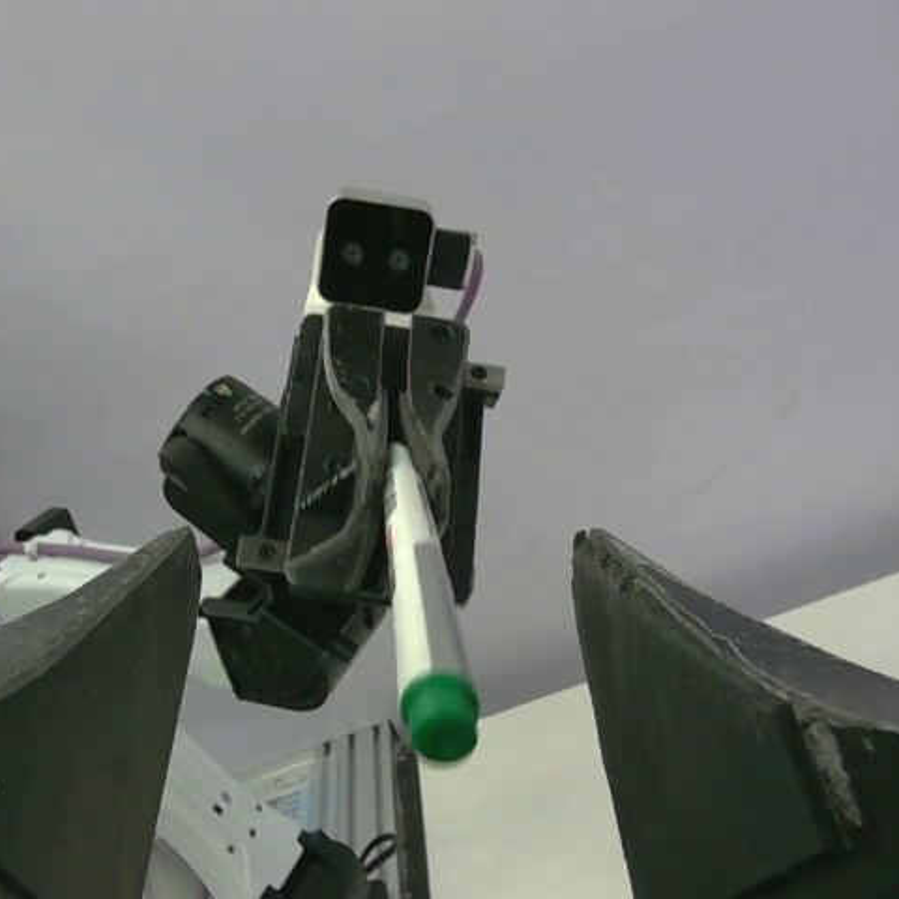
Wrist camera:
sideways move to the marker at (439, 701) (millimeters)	8 to the right
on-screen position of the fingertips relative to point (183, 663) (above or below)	above
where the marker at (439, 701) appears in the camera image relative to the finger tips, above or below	below
